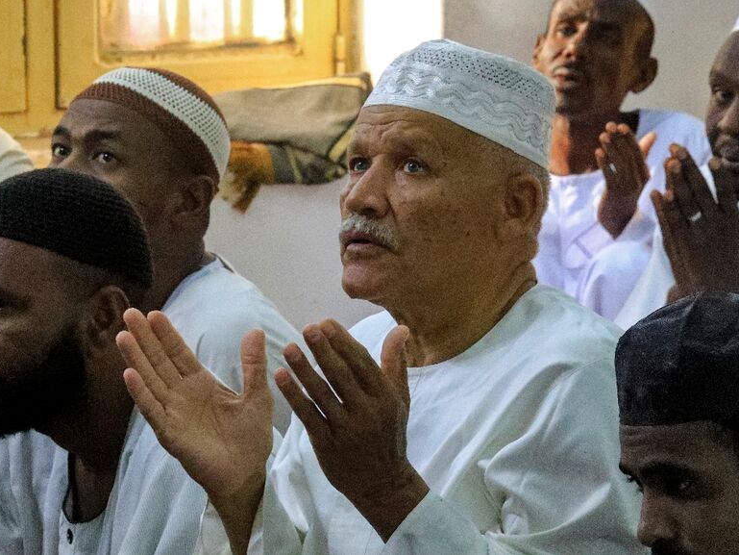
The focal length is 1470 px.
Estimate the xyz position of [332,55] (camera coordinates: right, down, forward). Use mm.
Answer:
(-150, -887, 5855)

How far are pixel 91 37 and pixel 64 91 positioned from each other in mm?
252

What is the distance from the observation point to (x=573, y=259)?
16.3 feet

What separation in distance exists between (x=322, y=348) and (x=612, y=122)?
110 inches

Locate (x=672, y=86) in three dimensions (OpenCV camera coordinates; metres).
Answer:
(1.06, -0.67, 5.14)

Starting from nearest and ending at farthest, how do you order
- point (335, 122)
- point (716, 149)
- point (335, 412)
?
1. point (335, 412)
2. point (716, 149)
3. point (335, 122)

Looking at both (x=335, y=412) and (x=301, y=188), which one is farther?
(x=301, y=188)

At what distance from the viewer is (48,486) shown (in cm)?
334

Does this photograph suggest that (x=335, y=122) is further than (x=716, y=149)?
Yes

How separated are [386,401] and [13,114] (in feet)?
13.8

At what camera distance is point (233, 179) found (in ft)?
18.3

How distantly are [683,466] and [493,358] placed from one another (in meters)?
0.78

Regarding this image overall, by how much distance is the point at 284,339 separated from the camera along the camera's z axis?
3.76 meters

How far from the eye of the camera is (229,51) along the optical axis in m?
5.94

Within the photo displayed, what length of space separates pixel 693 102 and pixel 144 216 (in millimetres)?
2082

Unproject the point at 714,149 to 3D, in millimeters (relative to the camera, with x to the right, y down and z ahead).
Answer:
(1013, -375, 4309)

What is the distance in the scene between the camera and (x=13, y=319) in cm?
304

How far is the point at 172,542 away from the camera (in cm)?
289

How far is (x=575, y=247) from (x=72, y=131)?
1781 millimetres

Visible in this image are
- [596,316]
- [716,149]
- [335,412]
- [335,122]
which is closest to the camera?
[335,412]

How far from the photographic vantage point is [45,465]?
3.42 meters

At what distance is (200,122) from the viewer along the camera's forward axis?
4254mm

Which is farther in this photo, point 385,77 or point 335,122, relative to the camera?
point 335,122
